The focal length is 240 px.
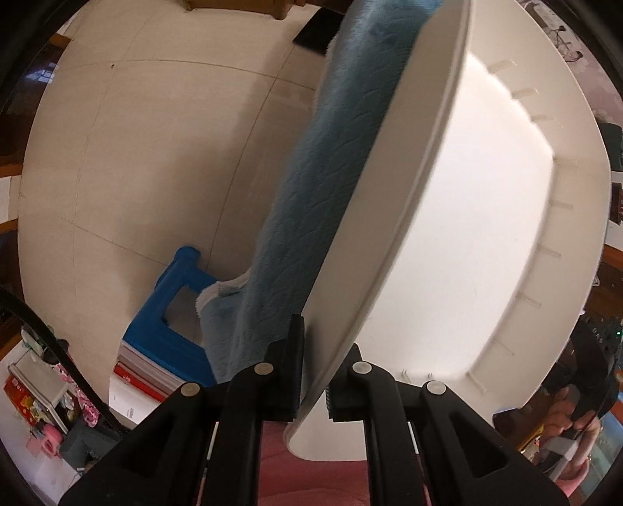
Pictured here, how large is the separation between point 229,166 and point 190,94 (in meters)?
0.358

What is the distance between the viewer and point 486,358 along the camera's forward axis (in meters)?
0.232

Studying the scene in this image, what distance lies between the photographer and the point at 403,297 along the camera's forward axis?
0.586 feet

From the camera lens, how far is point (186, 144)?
729mm

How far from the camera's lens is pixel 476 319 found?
21.1cm

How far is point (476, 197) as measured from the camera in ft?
0.561

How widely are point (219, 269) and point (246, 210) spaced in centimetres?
25.6

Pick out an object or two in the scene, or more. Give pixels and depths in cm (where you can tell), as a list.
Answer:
- white plastic bin (466, 234): 17.6 cm
- blue fluffy cloth (311, 186)
- blue stool (171, 311)

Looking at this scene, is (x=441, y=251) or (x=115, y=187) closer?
(x=441, y=251)

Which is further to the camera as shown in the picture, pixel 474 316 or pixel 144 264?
pixel 144 264

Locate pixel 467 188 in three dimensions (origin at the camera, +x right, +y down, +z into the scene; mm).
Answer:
(131, -61, 168)

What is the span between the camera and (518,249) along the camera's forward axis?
7.64 inches

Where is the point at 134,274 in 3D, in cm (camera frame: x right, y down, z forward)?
(-78.8, 6.3, 83.9)

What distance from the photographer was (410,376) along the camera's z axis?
21.2cm

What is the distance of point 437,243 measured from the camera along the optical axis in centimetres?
17.4

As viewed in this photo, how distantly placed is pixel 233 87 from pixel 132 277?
35.07 inches

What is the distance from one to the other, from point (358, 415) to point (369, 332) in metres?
0.115

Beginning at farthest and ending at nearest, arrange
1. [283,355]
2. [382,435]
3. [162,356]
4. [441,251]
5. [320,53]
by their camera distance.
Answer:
1. [320,53]
2. [162,356]
3. [441,251]
4. [283,355]
5. [382,435]
